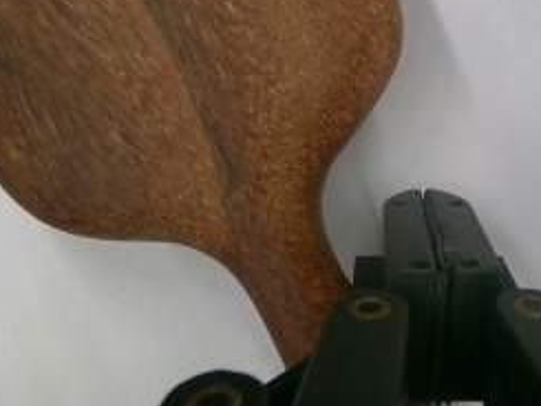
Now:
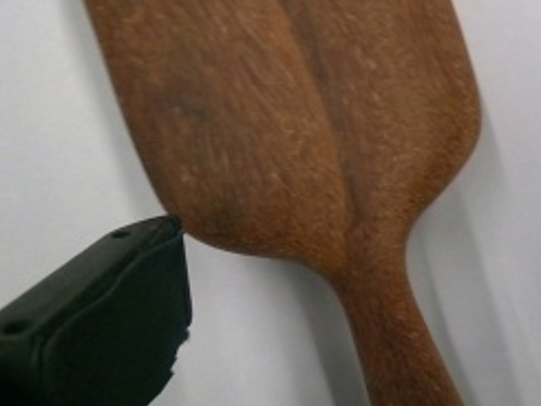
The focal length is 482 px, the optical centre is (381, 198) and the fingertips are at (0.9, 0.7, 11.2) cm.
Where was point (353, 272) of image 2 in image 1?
[243, 249]
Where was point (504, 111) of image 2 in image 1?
out of view
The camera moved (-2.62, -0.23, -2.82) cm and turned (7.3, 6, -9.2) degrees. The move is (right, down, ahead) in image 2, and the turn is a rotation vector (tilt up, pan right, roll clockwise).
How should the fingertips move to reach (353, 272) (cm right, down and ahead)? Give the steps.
In image 1: (243, 249)
Lens distortion: small
Without the rotation = (243, 249) rotated by (-7.3, -6, 9.2) degrees = (171, 287)
Parallax in x = 171 - 353 = -182 px
Pixels from centre = 171 - 381 = -210 px
Depth = (focal length * move right - pixels from centre * move ahead) / parallax = (482 * (-2.62) - (-210) * (-2.82)) / (-182) = (-1262.84 - 592.2) / (-182) = -1855.04 / (-182) = 10.2 cm
Right of the camera = (x - centre x) * depth / focal length = (353 - 381) * 10.2 / 482 = -0.6 cm
Down from the camera = (y - centre y) * depth / focal length = (272 - 198) * 10.2 / 482 = 1.6 cm
From the fingertips = (right, down, depth) - fingertips = (-0.6, 1.6, 10.2) - (0.9, 0.7, 11.2) = (-1.5, 0.9, -1.0) cm
Between the fingers? yes
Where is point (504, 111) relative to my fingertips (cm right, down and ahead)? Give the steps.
In image 1: out of view, so can't triangulate
Depth by eye ~ 14.9 cm
Right of the camera = (x - centre x) * depth / focal length = (504 - 381) * 14.9 / 482 = 3.8 cm
Down from the camera = (y - centre y) * depth / focal length = (111 - 198) * 14.9 / 482 = -2.7 cm
From the fingertips = (right, down, depth) - fingertips = (3.8, -2.7, 14.9) - (0.9, 0.7, 11.2) = (2.9, -3.4, 3.7) cm
Between the fingers? no
